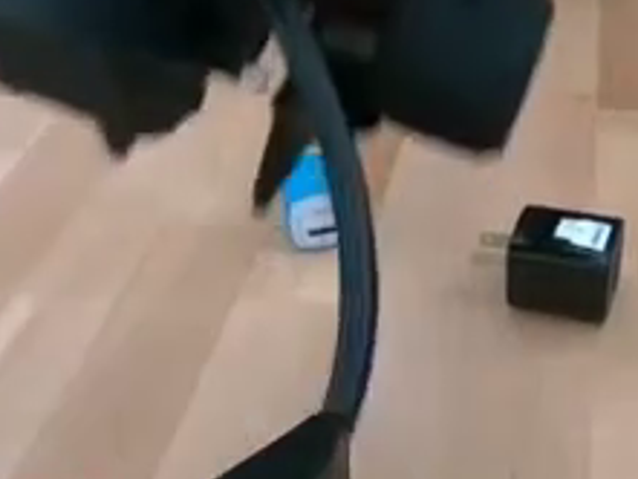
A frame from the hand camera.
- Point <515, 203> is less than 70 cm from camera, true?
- yes
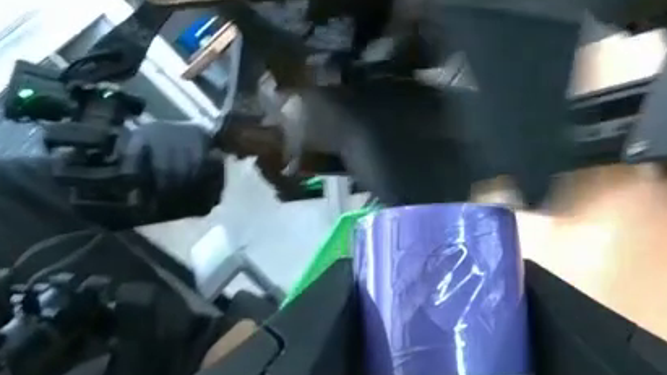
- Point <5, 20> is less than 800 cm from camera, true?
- yes
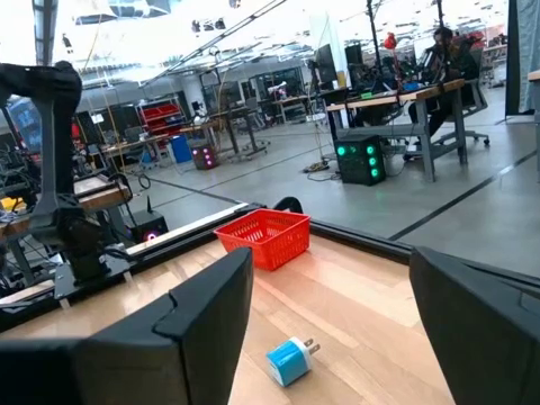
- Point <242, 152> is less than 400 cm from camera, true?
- no
